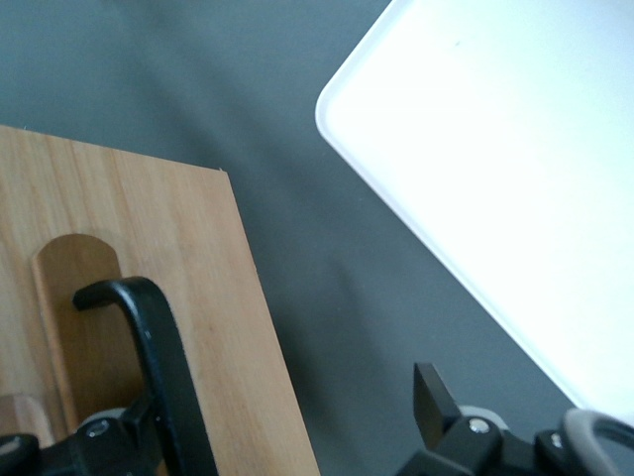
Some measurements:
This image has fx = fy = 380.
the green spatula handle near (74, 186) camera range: No green spatula handle visible.
viewer distance to the point at (240, 384): 0.191 m.
